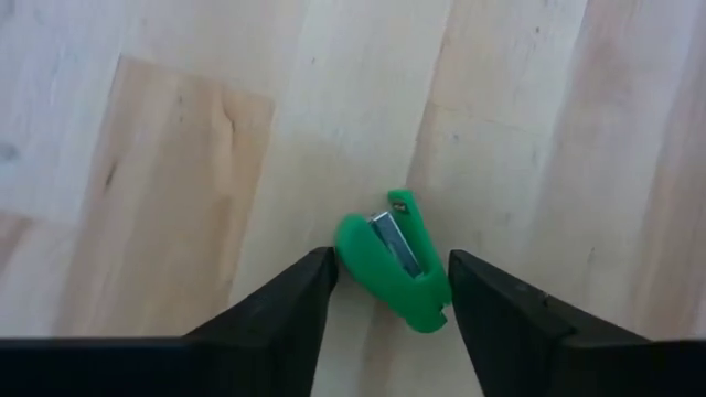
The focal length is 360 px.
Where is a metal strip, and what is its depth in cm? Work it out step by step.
Location: (398, 244)
Edge pixels: (378, 214), (413, 277)
Size in pixels = √((413 - 378)² + (277 - 214)²) = 72 px
Actual size ≈ 2.1 cm
Distance = focal length × actual size / size in pixels = 360 × 2.1 / 72 = 10.5 cm
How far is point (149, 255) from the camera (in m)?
0.115
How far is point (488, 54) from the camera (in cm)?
12.1
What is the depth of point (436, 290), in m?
0.104
